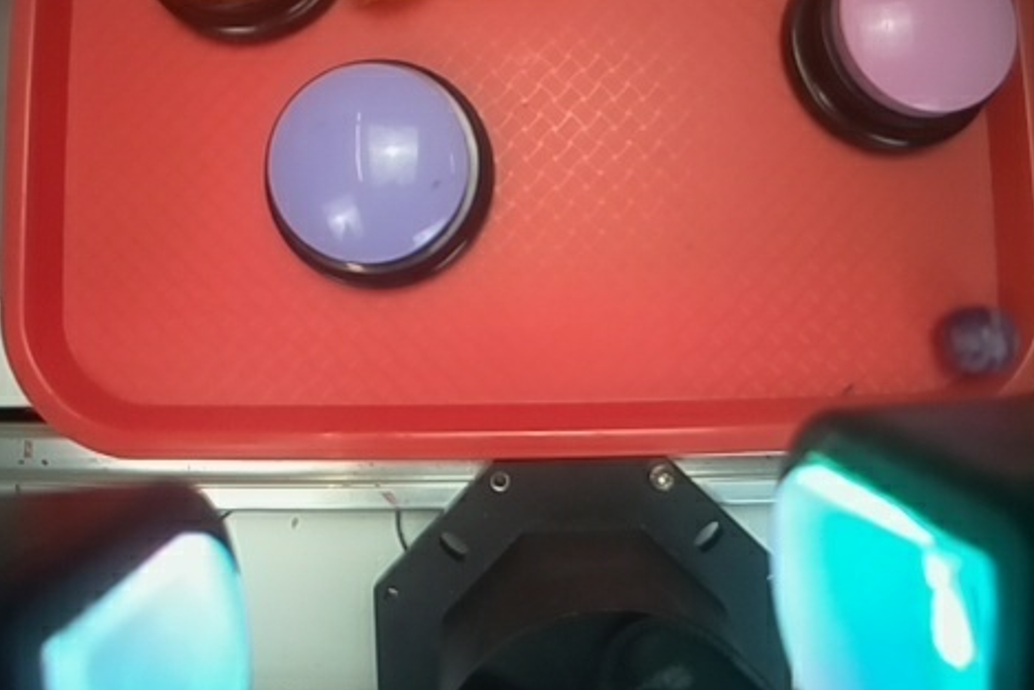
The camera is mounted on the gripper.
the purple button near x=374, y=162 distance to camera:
25.1cm.
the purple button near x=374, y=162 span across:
8.0cm.
